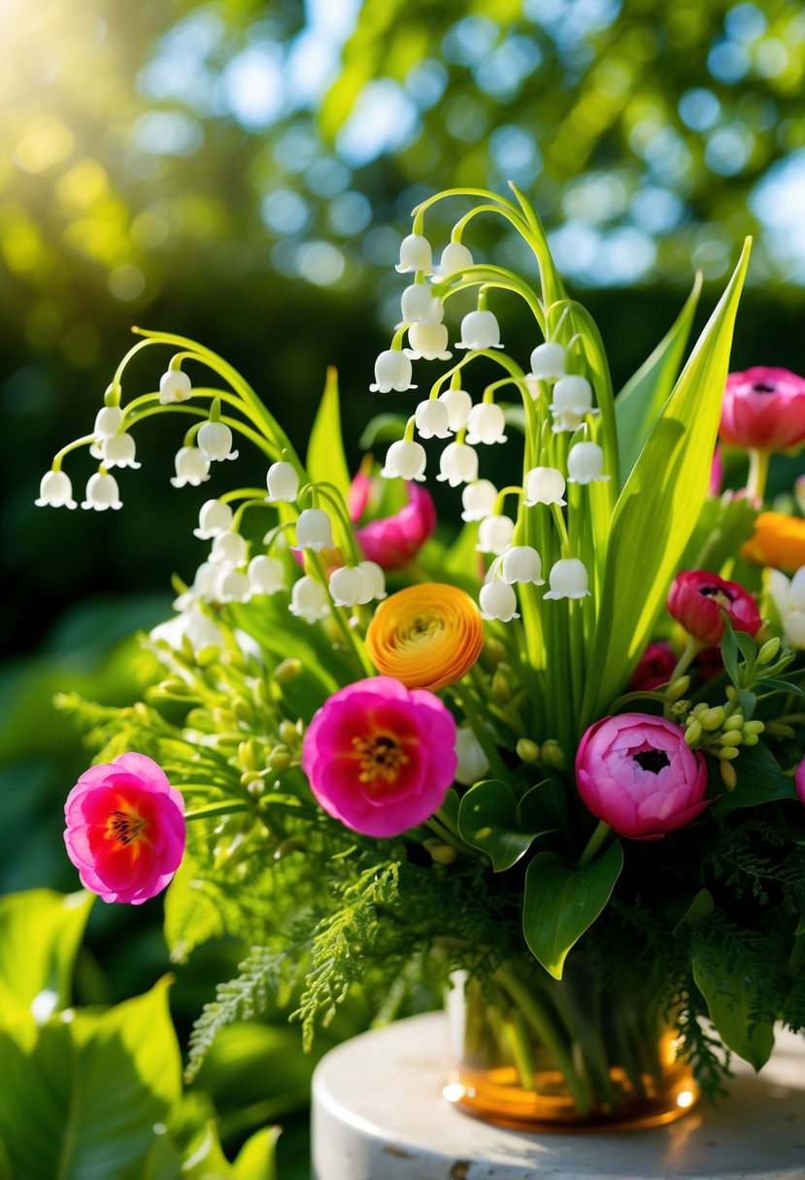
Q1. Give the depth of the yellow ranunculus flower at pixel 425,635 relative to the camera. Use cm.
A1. 64.5 centimetres

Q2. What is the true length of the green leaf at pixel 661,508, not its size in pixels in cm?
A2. 19.6 centimetres

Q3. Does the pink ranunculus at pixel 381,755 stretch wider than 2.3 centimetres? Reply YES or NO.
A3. YES

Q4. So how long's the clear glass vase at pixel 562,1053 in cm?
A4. 10.6 centimetres

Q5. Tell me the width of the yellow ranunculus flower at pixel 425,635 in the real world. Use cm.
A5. 4.4 centimetres

